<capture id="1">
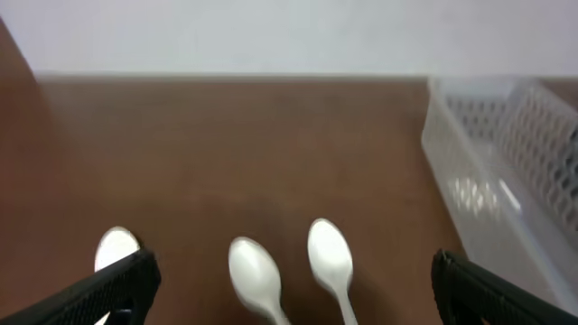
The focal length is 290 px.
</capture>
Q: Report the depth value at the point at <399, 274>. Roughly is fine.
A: 26 centimetres
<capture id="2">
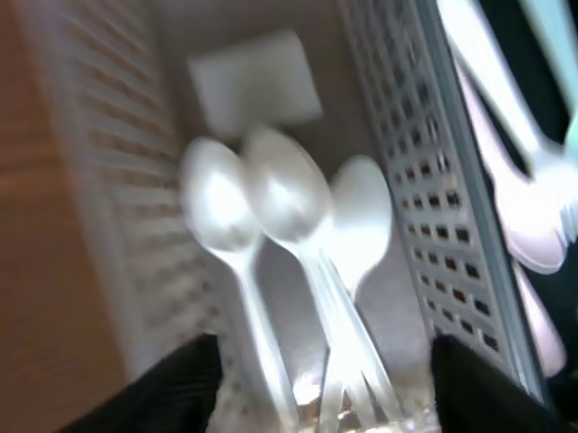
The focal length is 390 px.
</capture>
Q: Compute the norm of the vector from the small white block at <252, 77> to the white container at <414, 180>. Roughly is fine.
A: 11 centimetres
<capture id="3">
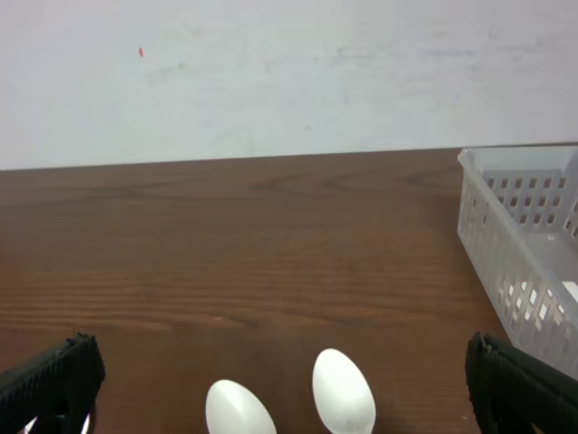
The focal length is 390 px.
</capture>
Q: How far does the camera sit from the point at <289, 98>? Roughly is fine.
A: 57 centimetres
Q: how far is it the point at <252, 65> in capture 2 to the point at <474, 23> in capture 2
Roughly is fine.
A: 12 centimetres
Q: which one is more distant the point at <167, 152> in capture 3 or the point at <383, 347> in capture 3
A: the point at <167, 152> in capture 3
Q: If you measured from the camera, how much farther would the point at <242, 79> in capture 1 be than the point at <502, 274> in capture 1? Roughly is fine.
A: 37 centimetres
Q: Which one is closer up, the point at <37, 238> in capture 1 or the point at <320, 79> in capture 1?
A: the point at <37, 238> in capture 1
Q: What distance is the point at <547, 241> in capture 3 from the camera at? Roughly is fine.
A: 40 centimetres
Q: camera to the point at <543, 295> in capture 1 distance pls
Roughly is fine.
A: 17 centimetres
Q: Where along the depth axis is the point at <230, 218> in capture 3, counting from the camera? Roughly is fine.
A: 47 centimetres
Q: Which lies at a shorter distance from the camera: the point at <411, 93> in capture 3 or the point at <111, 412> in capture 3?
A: the point at <111, 412> in capture 3
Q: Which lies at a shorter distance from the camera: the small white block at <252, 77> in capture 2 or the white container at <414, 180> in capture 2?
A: the white container
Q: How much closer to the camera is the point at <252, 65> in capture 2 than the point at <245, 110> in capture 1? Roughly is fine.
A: 28 centimetres
